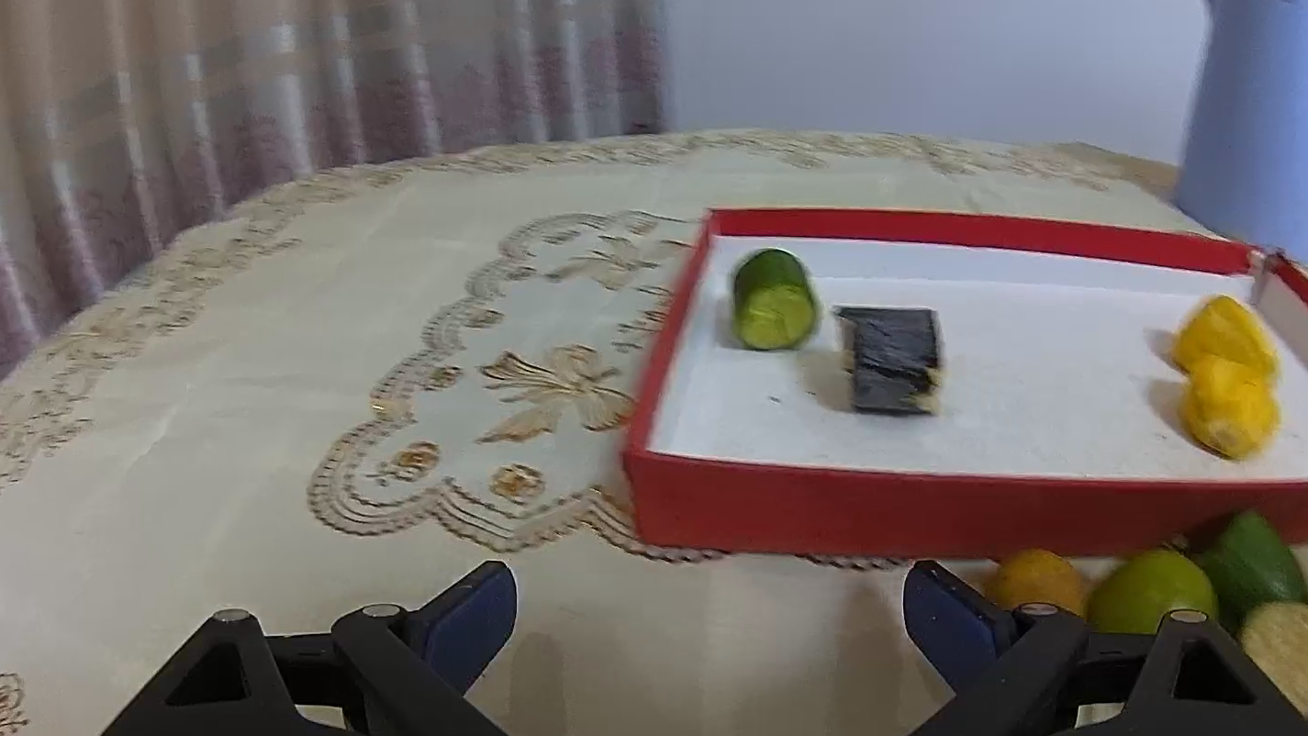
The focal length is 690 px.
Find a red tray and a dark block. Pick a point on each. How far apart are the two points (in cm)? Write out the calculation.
Red tray: pixel (993, 512), depth ≈ 16.3 cm
Dark block: pixel (892, 358), depth ≈ 21.4 cm
Offset across the image ≈ 4.5 cm
Depth offset = 21.4 − 16.3 = 5.1 cm
Total distance = √(offset across the image² + depth offset²) = √(4.5² + 5.1²) = 6.8 cm
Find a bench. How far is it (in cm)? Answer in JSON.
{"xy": [259, 384], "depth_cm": 27.4}
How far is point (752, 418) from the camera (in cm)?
23.7
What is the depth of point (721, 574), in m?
0.182
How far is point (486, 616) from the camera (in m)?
0.114
